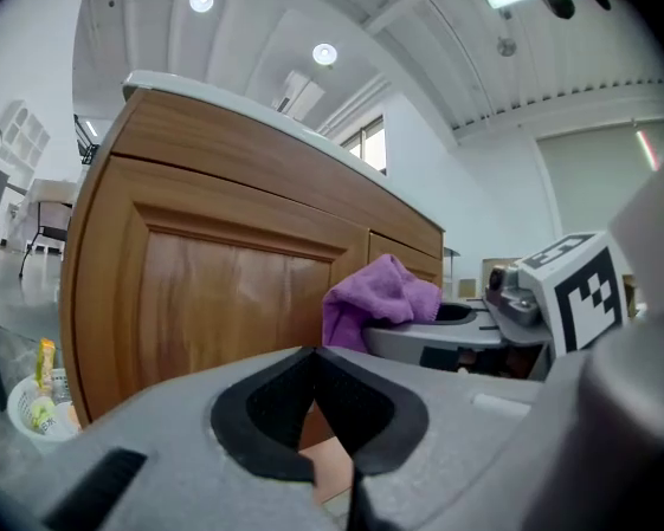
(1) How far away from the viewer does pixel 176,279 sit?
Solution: 11 cm.
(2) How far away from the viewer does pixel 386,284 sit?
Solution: 14 cm.
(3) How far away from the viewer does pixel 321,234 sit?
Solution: 19 cm.
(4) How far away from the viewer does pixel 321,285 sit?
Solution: 19 cm.
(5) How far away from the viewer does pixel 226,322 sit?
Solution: 13 cm.
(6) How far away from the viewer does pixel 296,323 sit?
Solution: 17 cm.
